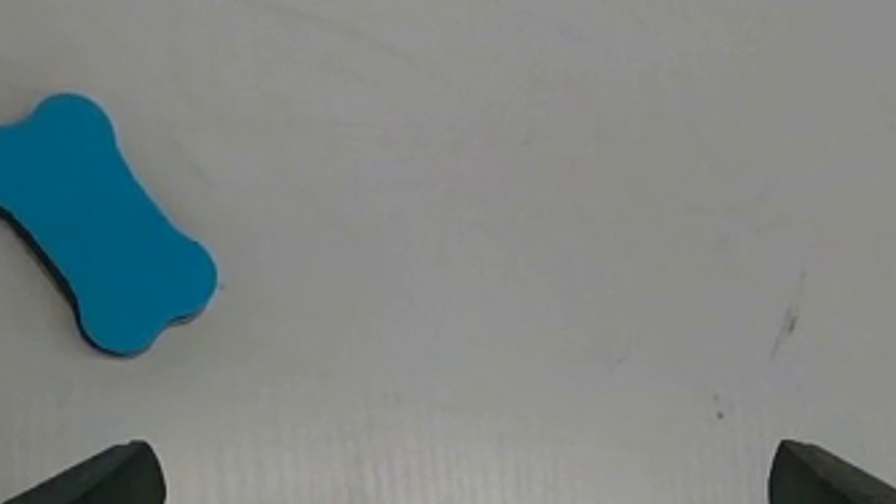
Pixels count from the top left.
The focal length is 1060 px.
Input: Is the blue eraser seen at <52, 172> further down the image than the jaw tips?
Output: No.
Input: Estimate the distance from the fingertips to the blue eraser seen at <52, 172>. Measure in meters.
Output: 0.189 m.
